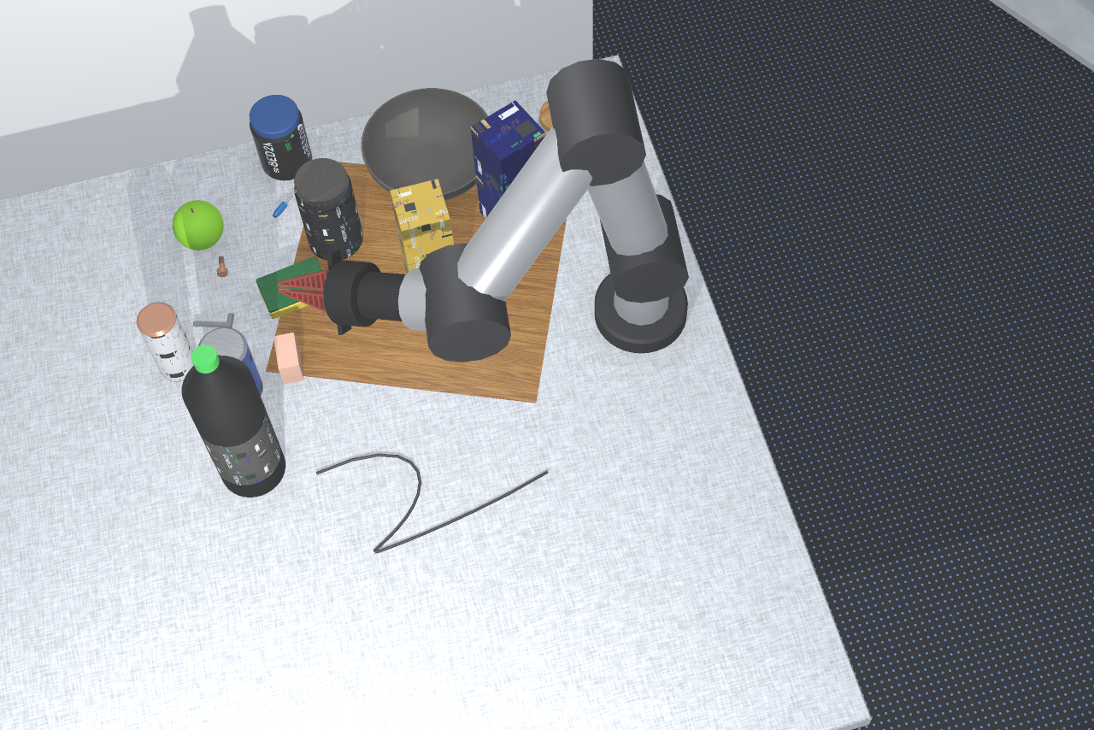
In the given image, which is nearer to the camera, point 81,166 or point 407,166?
point 407,166

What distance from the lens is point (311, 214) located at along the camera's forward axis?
220.1cm

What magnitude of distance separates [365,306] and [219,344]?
25.7cm

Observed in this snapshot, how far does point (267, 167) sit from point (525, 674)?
0.854 m

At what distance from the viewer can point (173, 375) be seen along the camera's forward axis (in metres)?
2.199

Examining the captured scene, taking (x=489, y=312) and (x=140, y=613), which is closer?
(x=489, y=312)

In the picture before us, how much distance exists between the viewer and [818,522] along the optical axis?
3.078 metres

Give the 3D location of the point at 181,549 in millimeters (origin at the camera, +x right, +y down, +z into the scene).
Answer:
(-480, 242, 2098)

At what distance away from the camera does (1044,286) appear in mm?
3318

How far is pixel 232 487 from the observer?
211.7 cm

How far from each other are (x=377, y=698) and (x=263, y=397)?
0.462m

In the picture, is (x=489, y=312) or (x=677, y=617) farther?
(x=677, y=617)

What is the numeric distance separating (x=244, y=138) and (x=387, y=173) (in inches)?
17.11

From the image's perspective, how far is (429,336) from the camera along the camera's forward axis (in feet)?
6.204

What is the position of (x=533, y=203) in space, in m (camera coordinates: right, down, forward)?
(-0.015, -0.186, 1.846)

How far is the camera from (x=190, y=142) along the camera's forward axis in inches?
104.56

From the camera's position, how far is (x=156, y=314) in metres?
2.115
